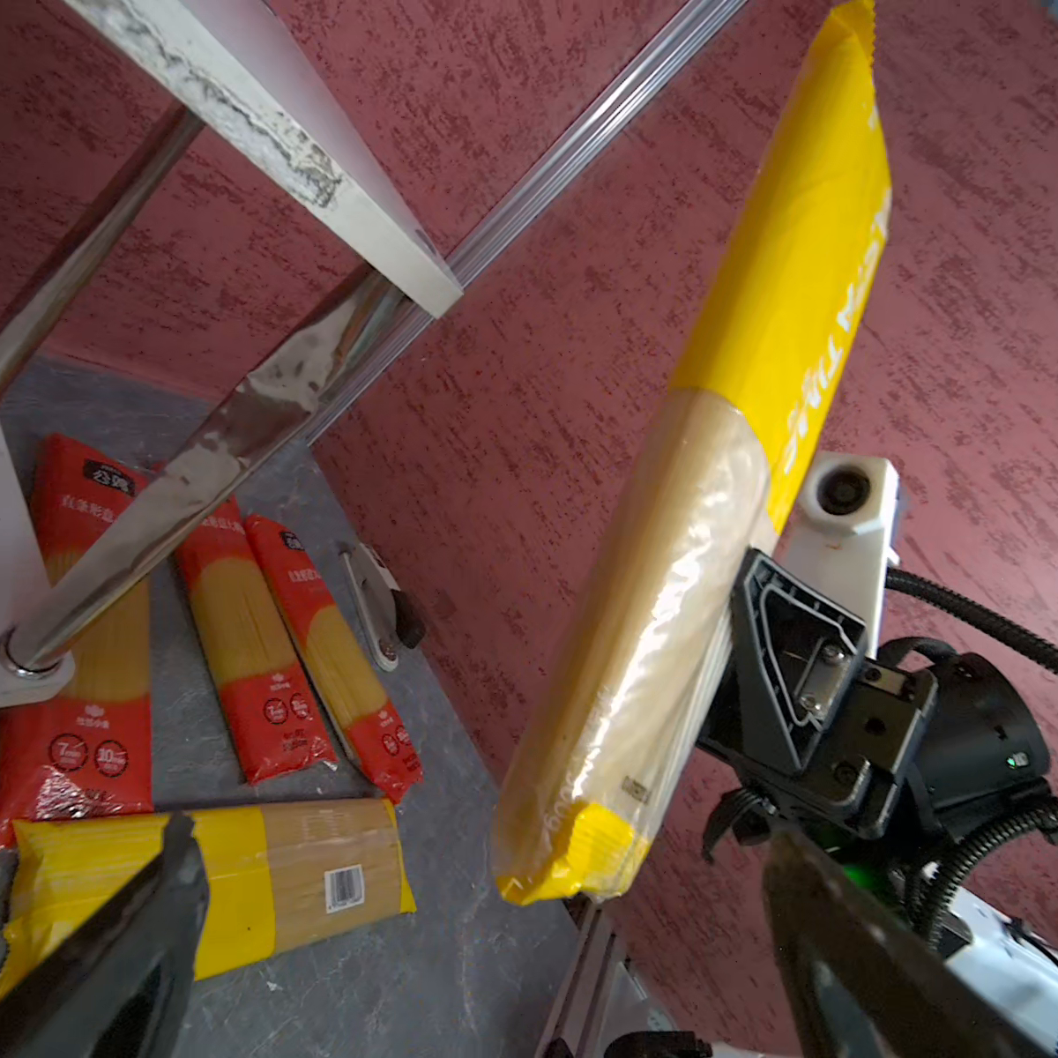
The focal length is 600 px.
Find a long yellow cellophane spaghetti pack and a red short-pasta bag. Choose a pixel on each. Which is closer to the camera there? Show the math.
Long yellow cellophane spaghetti pack: at (729, 446), depth ≈ 17.8 cm
Red short-pasta bag: at (353, 692), depth ≈ 56.8 cm
Comparison: 17.8 < 56.8
Answer: long yellow cellophane spaghetti pack
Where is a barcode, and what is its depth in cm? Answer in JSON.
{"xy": [346, 894], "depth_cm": 43.5}
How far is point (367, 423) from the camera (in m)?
0.890
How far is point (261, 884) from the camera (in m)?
0.383
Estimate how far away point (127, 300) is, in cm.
57.9
